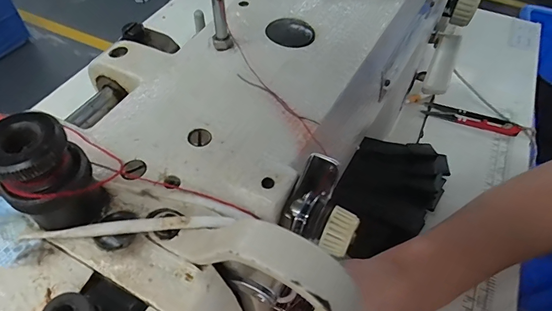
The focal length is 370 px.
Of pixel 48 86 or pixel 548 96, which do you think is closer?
pixel 548 96

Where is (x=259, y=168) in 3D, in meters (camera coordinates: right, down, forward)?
(-0.005, 0.004, 0.115)

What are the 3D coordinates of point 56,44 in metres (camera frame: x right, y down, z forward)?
(-1.084, -0.545, 1.840)

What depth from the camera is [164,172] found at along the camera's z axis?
0.111 meters

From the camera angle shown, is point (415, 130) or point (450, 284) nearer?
point (450, 284)

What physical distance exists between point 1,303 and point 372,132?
14.73 inches

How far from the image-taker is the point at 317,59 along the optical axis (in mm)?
155

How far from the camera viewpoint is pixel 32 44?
71.39 inches

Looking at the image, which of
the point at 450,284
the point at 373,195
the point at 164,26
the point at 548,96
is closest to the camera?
the point at 450,284

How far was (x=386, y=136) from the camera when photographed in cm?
41.9

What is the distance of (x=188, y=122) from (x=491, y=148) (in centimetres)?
39.8

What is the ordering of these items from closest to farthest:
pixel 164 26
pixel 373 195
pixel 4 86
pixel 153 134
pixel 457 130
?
pixel 153 134 < pixel 373 195 < pixel 457 130 < pixel 164 26 < pixel 4 86

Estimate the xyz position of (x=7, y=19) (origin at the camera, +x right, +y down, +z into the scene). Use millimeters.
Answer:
(-1281, -646, 1776)

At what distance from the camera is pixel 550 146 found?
0.787 m

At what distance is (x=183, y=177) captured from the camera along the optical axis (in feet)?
0.364

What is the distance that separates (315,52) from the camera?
15.5cm

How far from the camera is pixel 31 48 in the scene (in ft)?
5.955

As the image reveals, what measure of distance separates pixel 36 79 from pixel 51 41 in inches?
8.38

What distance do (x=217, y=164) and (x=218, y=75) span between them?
41mm

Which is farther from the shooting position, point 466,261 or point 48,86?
point 48,86

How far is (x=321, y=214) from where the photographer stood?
4.54 inches

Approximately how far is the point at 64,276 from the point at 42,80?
2.169m

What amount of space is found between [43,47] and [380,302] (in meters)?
2.080
